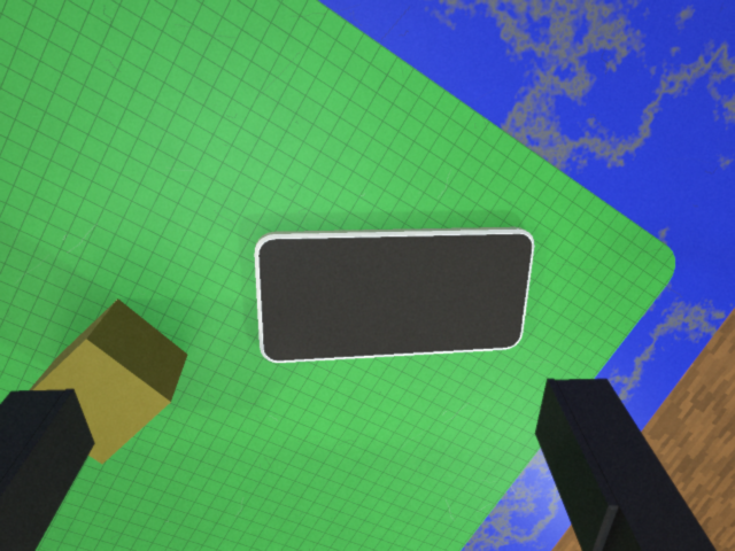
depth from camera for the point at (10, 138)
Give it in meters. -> 0.222 m.
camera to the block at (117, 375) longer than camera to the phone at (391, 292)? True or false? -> false
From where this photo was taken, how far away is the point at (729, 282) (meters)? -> That's 0.308 m.
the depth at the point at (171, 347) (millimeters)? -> Approximately 260 mm.
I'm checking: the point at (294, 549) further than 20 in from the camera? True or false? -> false
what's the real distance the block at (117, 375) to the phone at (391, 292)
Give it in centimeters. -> They're about 13.2 cm apart.
